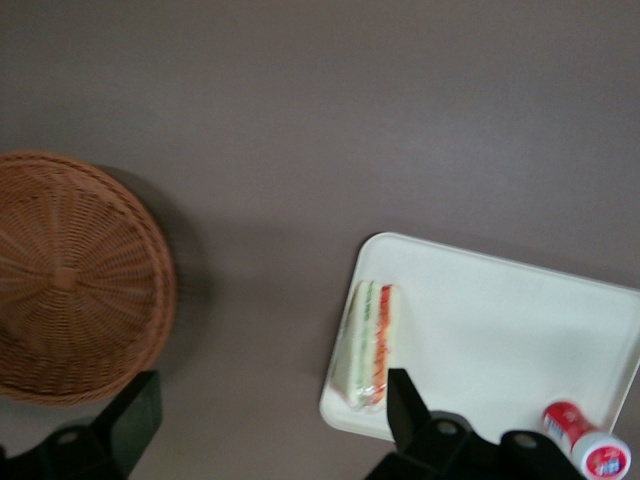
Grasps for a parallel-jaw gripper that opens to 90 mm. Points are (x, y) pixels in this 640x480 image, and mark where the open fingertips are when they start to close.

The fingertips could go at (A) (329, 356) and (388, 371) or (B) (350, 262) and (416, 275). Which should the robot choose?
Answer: A

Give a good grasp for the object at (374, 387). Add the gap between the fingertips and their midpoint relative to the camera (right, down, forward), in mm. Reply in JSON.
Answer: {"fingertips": [[338, 337], [393, 349]], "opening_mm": 71, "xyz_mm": [54, 122, 481]}

